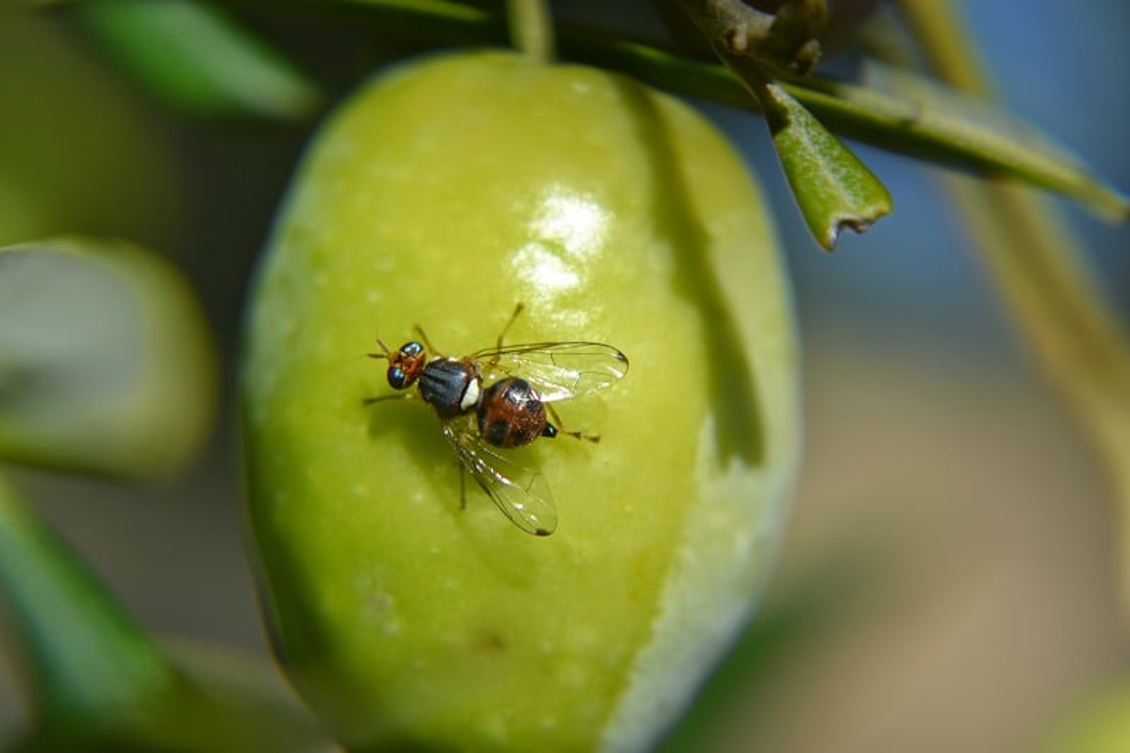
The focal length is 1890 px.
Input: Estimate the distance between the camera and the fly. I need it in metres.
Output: roughly 0.059 m
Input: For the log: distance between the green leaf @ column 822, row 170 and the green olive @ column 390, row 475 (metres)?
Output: roughly 0.016 m
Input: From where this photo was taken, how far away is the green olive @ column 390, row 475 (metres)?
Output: roughly 0.056 m
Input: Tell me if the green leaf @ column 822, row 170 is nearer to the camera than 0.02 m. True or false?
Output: false
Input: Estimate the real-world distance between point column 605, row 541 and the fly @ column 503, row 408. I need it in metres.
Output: roughly 0.006 m
